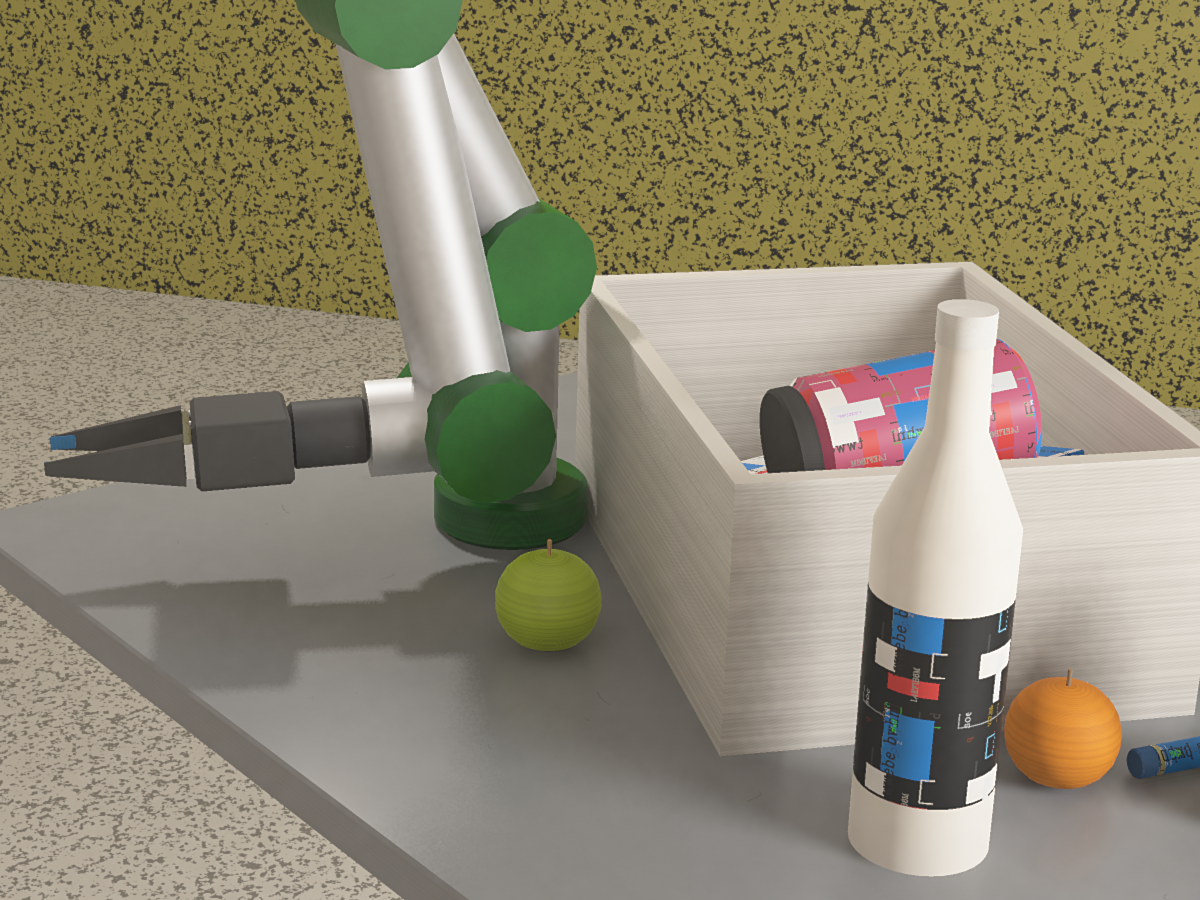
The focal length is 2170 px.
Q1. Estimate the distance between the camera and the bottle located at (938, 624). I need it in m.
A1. It's roughly 1.09 meters from the lens.

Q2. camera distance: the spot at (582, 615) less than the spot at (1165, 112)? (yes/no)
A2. Yes.

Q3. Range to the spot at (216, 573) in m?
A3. Approximately 1.47 meters.

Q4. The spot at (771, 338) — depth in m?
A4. 1.59 meters.

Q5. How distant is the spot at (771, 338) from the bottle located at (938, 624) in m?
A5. Somewhere around 0.53 meters.

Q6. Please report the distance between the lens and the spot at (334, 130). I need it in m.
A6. 4.13 meters.

